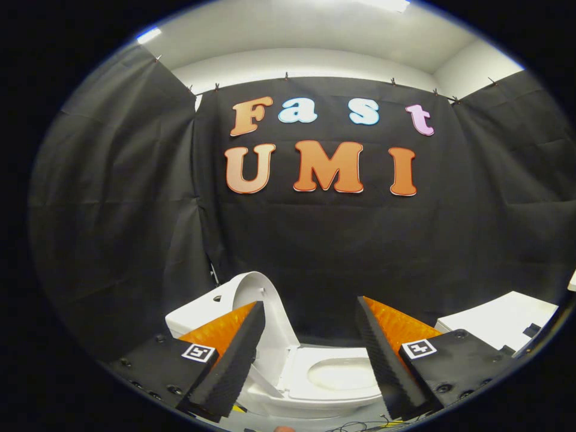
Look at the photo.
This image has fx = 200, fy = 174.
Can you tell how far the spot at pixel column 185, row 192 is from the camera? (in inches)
Approx. 46.5 inches
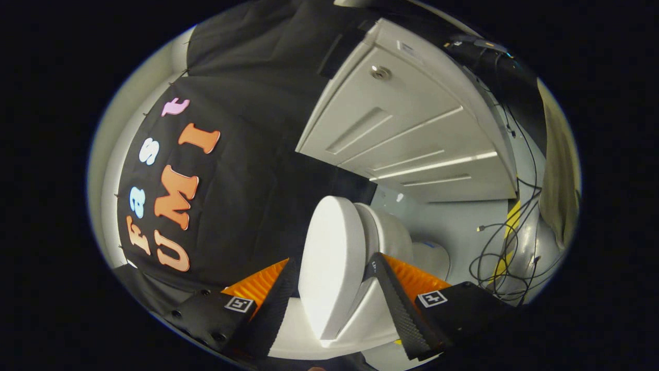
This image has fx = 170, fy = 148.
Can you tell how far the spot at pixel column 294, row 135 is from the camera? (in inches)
Approx. 44.1 inches
